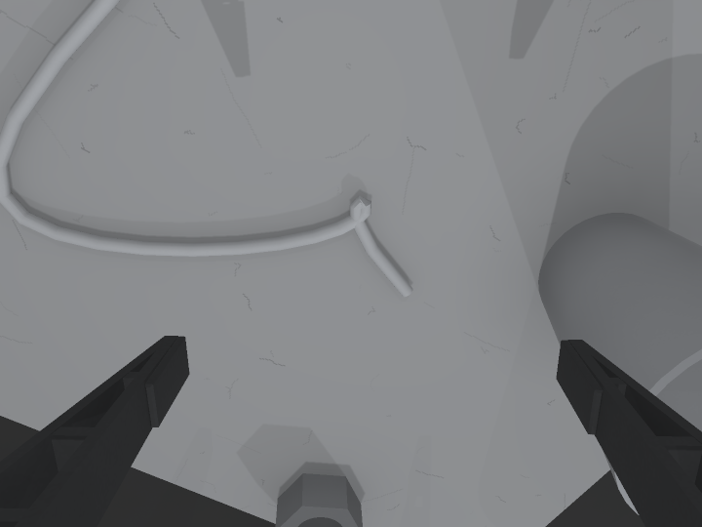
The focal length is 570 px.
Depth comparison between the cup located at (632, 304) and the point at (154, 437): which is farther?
point at (154, 437)
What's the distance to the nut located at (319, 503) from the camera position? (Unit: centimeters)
28.0
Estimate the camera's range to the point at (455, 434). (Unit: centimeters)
28.8
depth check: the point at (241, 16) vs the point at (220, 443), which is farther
point at (220, 443)
